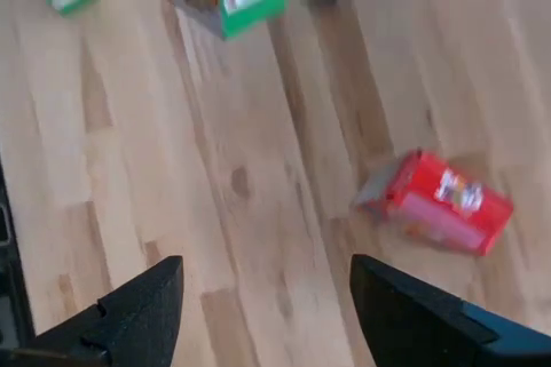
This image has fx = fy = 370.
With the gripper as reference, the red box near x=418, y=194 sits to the right.
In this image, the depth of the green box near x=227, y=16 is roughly 21 centimetres.
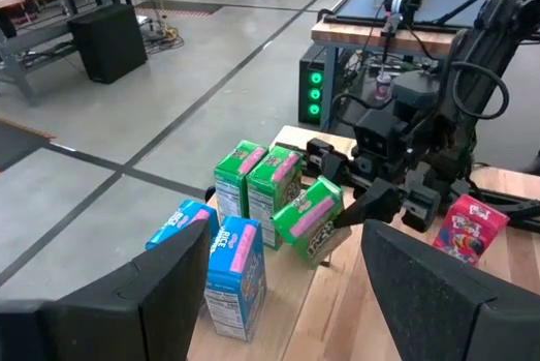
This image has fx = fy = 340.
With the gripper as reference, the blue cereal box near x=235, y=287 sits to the left.
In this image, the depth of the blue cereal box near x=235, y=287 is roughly 30 centimetres.
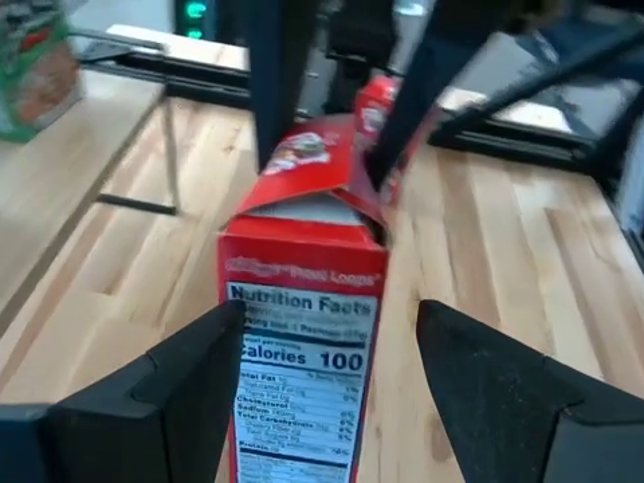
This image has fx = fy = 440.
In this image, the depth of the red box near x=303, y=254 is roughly 10 centimetres.
